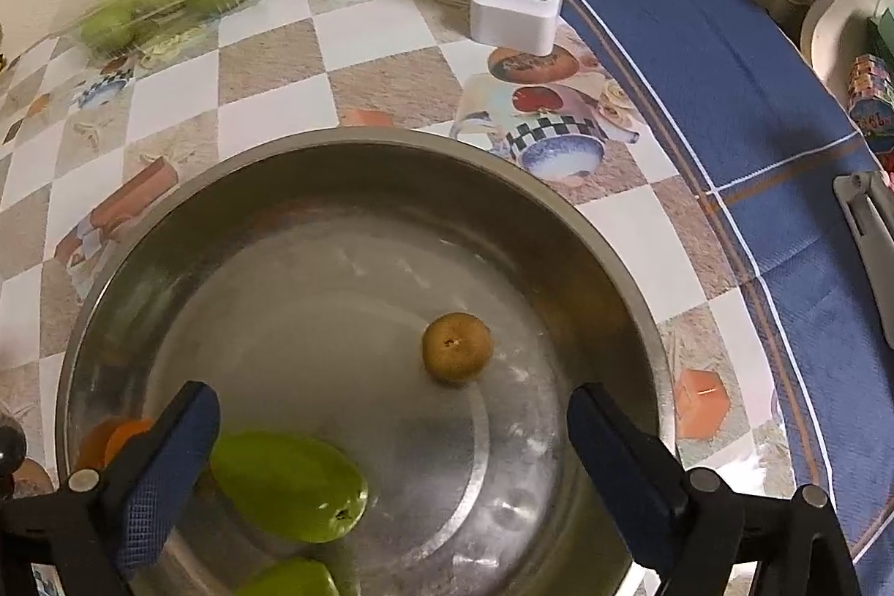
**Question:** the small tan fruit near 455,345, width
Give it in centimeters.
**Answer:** about 2.4 centimetres

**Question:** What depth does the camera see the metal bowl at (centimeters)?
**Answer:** about 18.8 centimetres

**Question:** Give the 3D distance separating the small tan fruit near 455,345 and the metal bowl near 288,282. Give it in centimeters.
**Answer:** about 7.8 centimetres

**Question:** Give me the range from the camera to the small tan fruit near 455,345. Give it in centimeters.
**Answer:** about 14.9 centimetres

